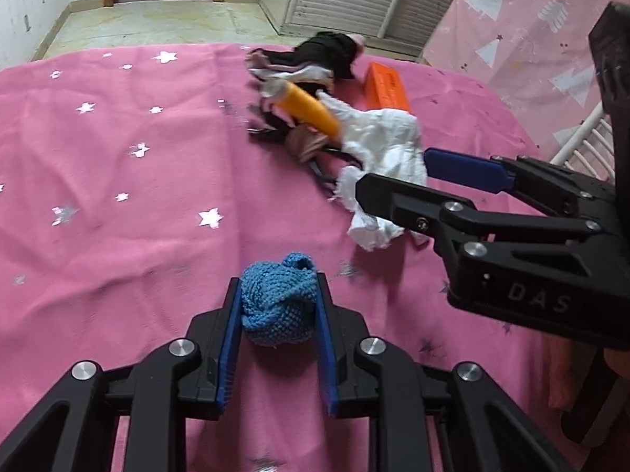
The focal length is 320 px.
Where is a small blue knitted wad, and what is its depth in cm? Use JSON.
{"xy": [279, 293], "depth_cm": 10.4}
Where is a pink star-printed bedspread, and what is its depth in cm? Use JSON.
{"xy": [95, 199], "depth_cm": 13.7}
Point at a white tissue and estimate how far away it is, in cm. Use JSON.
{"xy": [384, 139], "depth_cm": 15.9}
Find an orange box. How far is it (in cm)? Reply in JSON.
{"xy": [384, 85], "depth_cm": 21.0}
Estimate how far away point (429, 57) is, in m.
1.53
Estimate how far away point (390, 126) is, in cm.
16.1
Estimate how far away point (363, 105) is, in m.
0.23
